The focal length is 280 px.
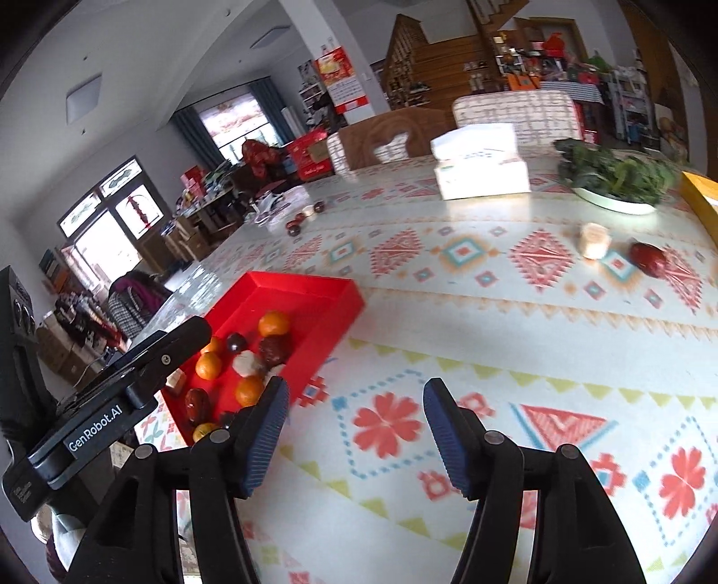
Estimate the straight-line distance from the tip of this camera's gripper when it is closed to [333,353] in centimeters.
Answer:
13.9

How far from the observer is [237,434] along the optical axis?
75 millimetres

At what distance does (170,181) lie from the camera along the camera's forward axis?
4.087m

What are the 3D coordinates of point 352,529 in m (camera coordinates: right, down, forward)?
(-0.002, 0.146, 0.141)

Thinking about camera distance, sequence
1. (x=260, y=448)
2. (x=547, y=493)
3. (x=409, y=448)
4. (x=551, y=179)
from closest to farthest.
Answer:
1. (x=547, y=493)
2. (x=260, y=448)
3. (x=409, y=448)
4. (x=551, y=179)

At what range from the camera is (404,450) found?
6.75 inches

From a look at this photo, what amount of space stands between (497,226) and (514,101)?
0.652 meters

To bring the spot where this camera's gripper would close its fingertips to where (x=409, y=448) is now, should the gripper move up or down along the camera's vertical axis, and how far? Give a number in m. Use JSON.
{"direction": "down", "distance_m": 0.059}

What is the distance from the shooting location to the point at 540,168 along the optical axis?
1.196ft

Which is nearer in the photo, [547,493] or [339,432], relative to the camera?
[547,493]

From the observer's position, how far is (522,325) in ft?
0.647

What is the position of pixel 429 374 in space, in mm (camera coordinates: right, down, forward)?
(59, 50, 207)

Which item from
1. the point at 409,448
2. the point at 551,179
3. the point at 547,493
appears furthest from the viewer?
the point at 551,179

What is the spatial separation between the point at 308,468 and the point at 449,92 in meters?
3.922

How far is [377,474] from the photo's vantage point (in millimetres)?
165

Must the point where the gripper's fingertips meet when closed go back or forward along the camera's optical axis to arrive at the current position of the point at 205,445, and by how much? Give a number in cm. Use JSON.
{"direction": "back", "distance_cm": 6.4}

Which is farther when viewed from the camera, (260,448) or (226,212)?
(226,212)

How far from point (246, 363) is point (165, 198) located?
5.668m

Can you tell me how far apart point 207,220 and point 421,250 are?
4.442 m

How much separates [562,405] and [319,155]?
9.600ft

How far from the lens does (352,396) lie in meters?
0.222

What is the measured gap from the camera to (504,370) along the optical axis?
0.589 ft

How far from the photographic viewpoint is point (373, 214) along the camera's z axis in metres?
0.465

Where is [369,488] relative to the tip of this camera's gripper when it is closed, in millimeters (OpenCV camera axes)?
(9, 85, 31)

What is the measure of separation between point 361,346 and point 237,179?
12.152 feet

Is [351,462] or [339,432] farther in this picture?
[339,432]

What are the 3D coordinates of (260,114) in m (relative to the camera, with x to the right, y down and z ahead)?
(-2.339, -4.847, 5.289)
